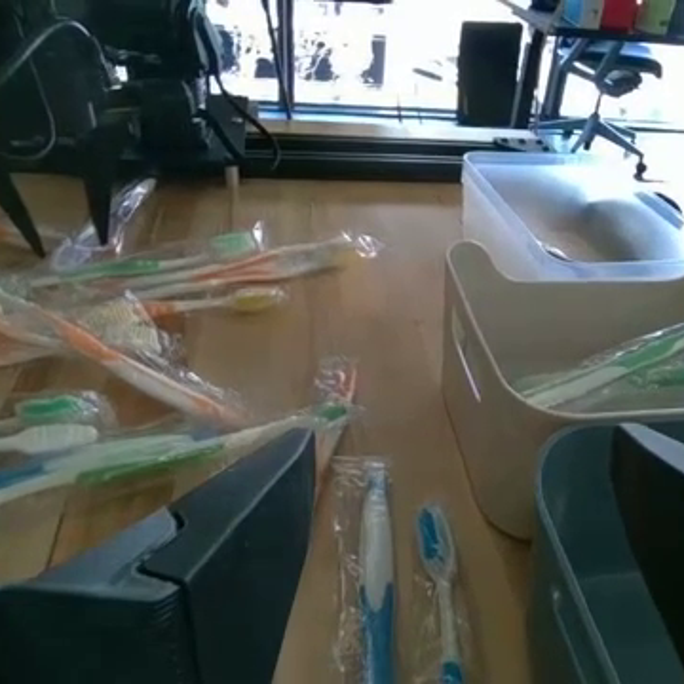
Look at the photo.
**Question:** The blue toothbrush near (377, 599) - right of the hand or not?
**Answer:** no

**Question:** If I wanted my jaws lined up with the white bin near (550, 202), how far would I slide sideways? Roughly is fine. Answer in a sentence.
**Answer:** The side-to-side move that centers the gripper on the white bin near (550, 202) is 4 inches right.

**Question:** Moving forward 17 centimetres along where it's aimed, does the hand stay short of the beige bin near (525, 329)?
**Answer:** yes

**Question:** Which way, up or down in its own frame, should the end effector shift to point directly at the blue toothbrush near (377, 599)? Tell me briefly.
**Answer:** Go down.

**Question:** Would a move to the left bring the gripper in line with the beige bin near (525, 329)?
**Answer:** no

